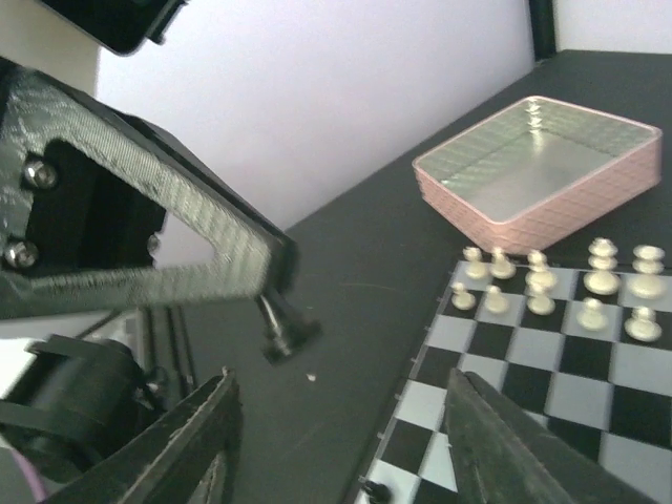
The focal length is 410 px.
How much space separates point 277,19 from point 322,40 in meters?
0.068

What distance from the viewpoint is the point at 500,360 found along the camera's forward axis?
0.297m

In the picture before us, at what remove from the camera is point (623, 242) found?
0.346 meters

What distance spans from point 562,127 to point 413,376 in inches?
13.62

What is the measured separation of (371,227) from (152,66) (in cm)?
33.2

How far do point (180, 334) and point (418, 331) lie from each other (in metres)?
0.305

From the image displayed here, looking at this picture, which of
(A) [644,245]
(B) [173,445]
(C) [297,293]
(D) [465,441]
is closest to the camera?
(B) [173,445]

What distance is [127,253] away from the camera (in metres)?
0.135

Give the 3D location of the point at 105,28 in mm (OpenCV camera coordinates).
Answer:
(-74, -73, 133)

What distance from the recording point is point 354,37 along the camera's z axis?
57.9 cm

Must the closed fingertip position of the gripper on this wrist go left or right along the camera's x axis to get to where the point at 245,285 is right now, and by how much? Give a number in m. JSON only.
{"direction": "left", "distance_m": 0.024}

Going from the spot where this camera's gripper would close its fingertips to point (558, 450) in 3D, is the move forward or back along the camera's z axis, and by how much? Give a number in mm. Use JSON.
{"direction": "back", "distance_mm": 37}

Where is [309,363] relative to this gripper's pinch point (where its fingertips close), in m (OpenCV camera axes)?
(-0.024, 0.072, 0.294)

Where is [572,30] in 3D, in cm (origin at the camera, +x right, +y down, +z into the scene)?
(38.8, -35.7, 65.3)

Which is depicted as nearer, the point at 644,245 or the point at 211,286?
the point at 211,286

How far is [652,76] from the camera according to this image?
0.504m

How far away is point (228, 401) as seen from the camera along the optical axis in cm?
8.7

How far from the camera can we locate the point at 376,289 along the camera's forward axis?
1.399ft

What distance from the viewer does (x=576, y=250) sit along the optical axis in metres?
0.358

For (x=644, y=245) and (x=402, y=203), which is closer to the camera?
(x=644, y=245)

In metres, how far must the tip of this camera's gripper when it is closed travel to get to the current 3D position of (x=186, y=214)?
0.058

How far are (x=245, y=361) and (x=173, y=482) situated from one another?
1.250 feet

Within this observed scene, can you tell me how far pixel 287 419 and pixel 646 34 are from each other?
0.683m

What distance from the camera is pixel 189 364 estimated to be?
1.501ft

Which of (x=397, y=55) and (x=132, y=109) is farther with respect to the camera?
(x=397, y=55)

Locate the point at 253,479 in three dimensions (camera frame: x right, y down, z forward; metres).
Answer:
(-0.062, 0.181, 0.326)

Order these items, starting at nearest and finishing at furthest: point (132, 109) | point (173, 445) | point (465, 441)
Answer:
point (173, 445) < point (465, 441) < point (132, 109)
